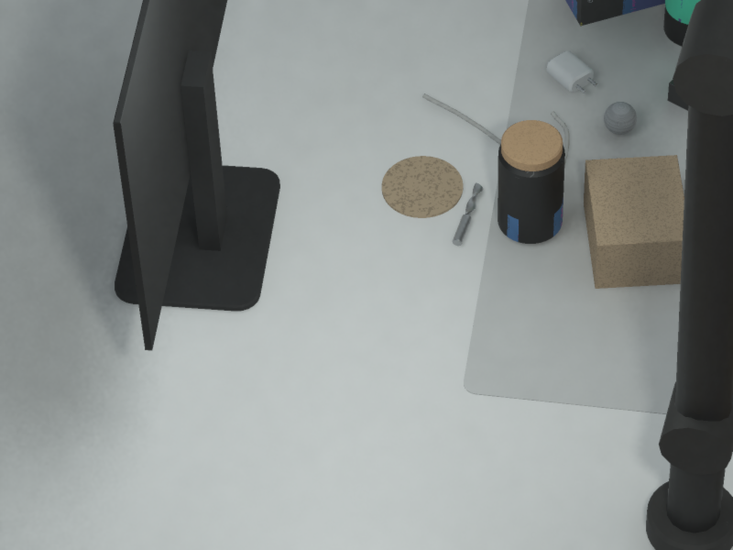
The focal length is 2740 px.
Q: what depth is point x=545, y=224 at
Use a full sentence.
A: In camera coordinates, point x=545, y=224 has a depth of 3.17 m.
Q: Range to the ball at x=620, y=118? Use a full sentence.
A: The camera sees the ball at x=620, y=118 at a depth of 3.28 m.
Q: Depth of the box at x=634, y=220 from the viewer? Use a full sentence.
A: The camera is separated from the box at x=634, y=220 by 3.11 m.
